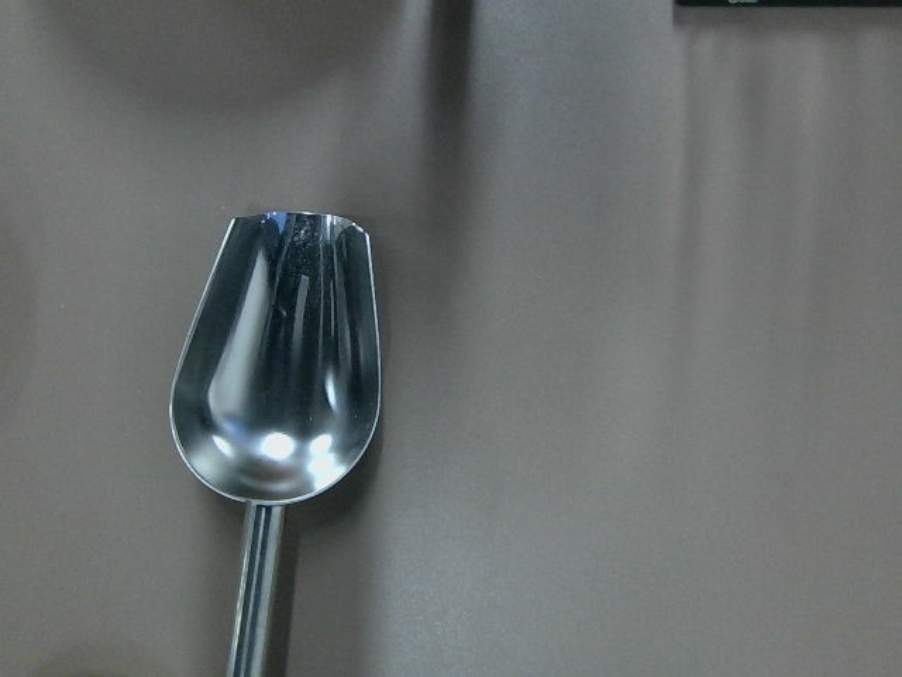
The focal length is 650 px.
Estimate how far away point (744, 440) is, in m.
0.345
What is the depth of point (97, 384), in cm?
34.2
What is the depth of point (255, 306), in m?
0.316
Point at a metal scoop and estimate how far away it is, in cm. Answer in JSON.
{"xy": [274, 408], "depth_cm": 31.3}
